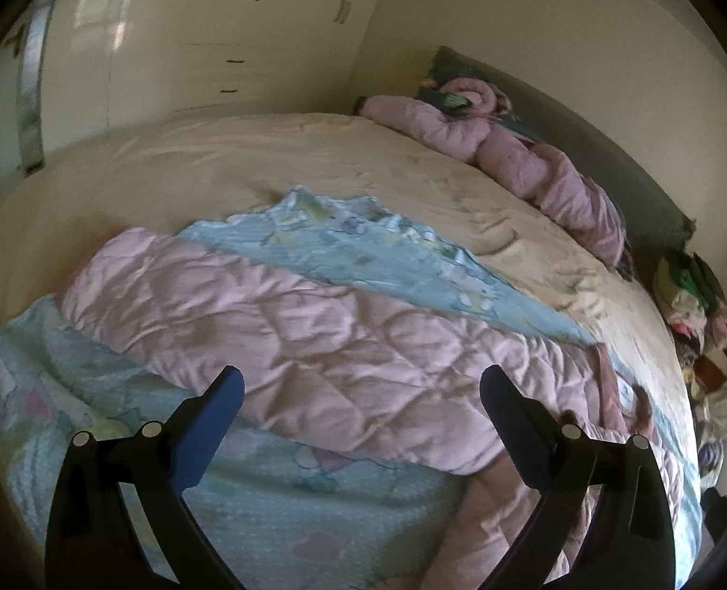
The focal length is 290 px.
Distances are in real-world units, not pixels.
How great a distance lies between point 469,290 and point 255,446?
0.343m

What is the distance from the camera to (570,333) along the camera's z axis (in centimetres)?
40.5

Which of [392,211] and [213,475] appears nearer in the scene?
[213,475]

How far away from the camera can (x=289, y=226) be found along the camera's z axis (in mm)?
383

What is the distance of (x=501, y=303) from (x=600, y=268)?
3.021 ft

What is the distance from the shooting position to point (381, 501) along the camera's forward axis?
0.589 feet

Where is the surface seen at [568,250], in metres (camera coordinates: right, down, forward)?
(0.724, -0.153, 0.833)

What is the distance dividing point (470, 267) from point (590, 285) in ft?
1.815

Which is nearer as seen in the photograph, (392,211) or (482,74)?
(392,211)

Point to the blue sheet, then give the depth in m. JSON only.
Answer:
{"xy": [360, 253], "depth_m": 0.391}

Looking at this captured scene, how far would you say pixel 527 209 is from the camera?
98.5cm

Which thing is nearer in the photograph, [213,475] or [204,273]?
[213,475]

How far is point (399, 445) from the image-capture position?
7.17 inches

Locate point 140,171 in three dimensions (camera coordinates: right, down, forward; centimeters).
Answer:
(-40.6, -22.3, 37.8)

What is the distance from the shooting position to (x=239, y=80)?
134.1 cm

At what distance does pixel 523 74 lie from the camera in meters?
1.312

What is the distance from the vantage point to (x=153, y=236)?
0.252m

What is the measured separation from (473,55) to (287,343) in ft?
7.392
